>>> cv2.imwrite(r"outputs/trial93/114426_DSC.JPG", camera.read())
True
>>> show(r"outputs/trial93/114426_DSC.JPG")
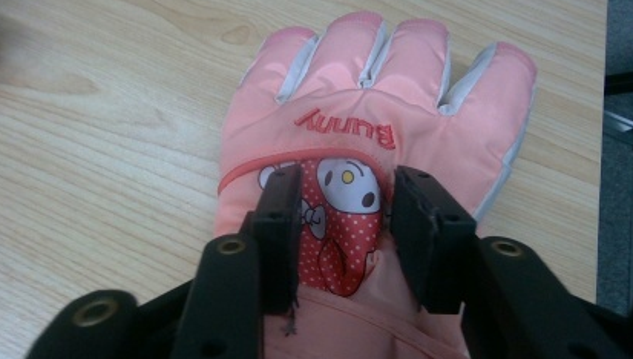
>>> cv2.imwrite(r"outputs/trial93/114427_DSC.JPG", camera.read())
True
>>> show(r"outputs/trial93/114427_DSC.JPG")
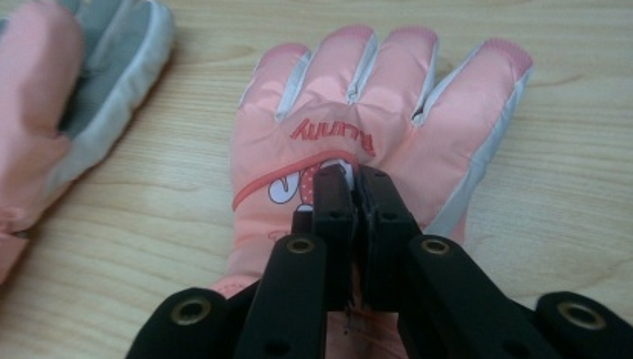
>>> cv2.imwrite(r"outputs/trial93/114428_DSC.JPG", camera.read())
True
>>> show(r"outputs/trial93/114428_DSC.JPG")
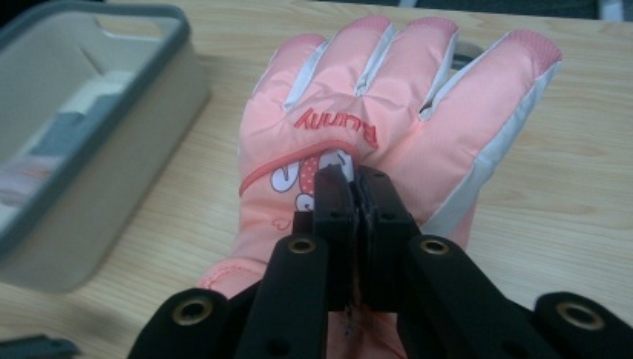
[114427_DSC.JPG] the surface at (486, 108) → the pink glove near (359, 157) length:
45 millimeters
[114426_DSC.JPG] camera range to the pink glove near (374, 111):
106 millimeters
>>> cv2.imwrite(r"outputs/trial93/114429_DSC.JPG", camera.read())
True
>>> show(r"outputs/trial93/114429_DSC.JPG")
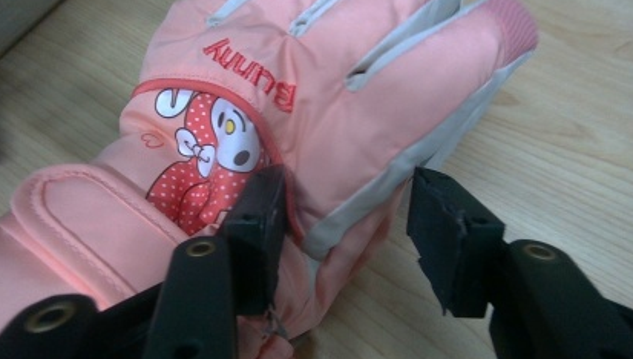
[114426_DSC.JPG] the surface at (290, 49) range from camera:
128 millimeters
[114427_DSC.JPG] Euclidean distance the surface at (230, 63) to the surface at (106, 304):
142 millimeters
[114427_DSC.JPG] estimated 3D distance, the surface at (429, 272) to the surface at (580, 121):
156 millimeters
